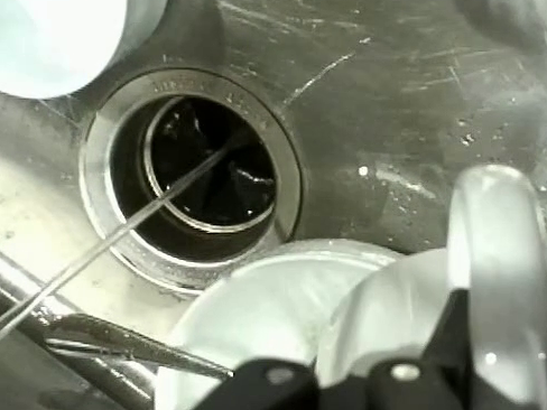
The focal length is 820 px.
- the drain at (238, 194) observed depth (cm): 44
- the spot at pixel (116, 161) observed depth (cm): 43
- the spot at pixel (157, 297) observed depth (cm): 46
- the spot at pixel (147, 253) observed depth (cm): 45
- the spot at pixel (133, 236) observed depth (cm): 45
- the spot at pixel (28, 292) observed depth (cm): 46
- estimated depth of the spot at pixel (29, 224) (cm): 45
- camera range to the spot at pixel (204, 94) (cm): 41
